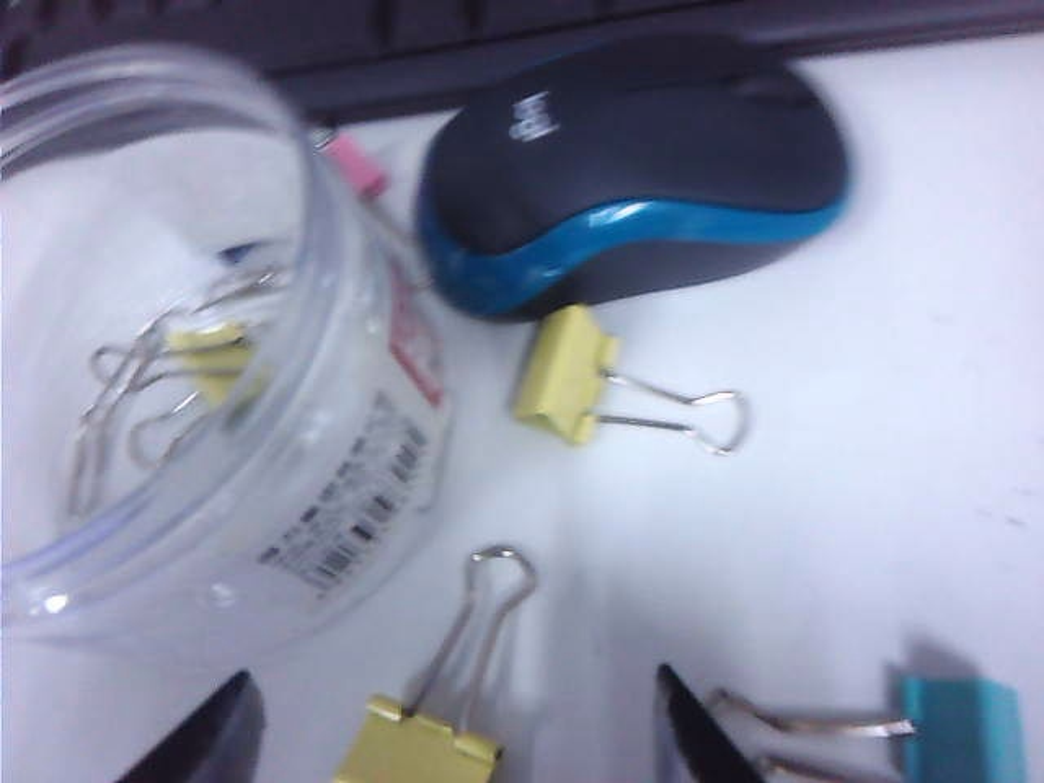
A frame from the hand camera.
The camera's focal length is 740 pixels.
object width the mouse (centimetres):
5.5
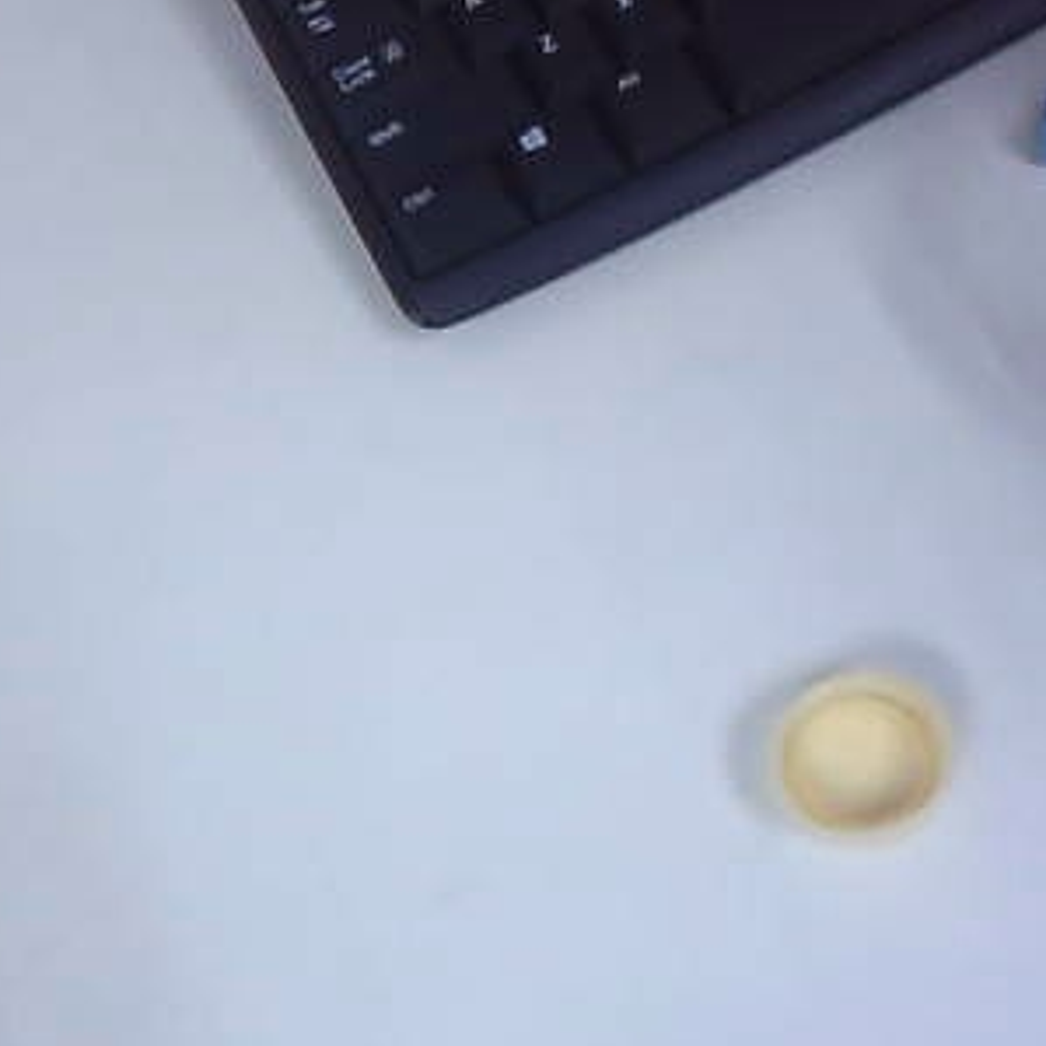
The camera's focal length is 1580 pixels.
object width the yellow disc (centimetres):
3.2
